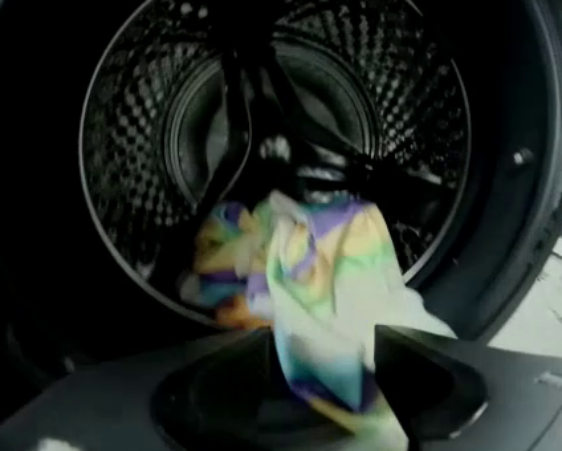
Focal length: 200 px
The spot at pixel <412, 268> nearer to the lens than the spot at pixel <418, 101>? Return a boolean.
true
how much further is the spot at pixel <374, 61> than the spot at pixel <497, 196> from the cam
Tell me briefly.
Just about 18.3 centimetres.
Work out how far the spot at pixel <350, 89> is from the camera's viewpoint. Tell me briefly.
Roughly 40.8 centimetres.
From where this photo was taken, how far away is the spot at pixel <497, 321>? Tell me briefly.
12.5 centimetres or so.
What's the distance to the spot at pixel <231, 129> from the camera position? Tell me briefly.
The depth is 43.3 centimetres.
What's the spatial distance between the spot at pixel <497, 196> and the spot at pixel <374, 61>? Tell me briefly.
34.5 centimetres
